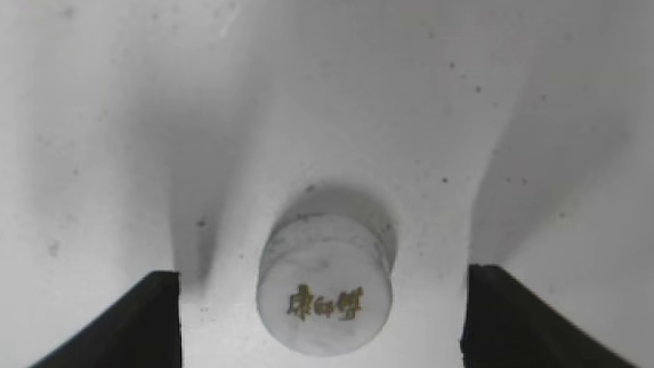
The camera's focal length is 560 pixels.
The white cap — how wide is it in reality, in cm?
2.6 centimetres
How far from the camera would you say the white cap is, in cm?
Depth: 11.0 centimetres.
